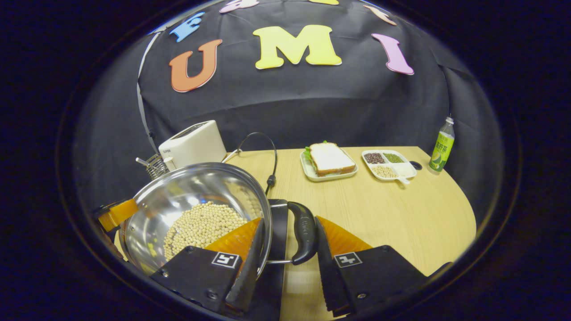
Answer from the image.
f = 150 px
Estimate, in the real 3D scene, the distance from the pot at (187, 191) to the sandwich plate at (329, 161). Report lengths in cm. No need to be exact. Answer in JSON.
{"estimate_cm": 34}

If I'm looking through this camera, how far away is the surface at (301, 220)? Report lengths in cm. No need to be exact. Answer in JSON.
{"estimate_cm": 12}

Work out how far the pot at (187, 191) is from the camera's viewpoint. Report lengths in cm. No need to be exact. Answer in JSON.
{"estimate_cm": 22}

